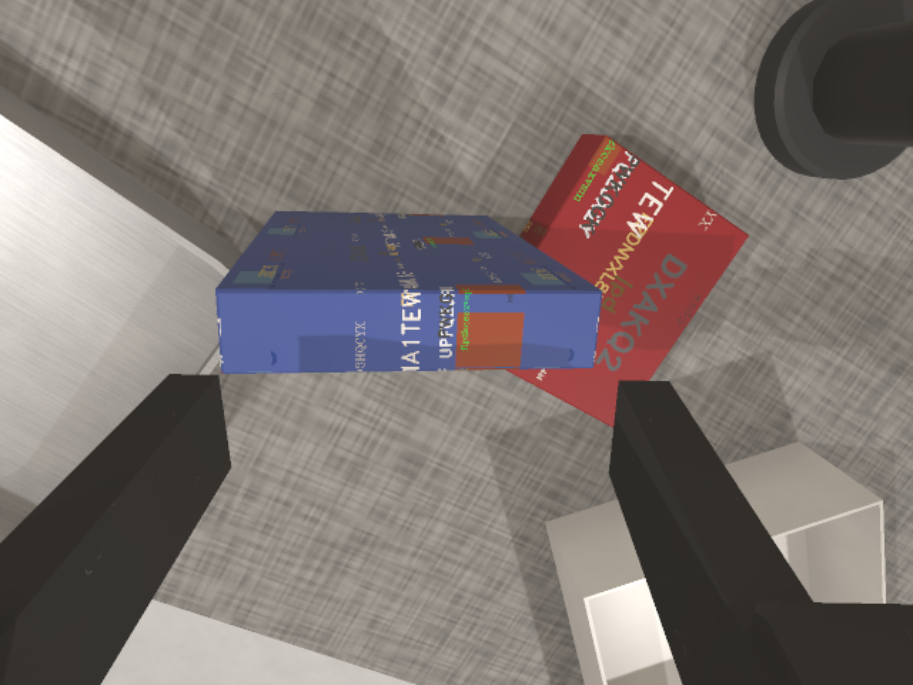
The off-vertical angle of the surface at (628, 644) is 90°.
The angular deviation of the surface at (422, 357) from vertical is 90°.
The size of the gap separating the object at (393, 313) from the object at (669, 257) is 0.9 cm.
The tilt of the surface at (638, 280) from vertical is 90°.
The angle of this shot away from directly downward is 20°.
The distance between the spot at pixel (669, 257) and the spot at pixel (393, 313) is 19.1 cm.
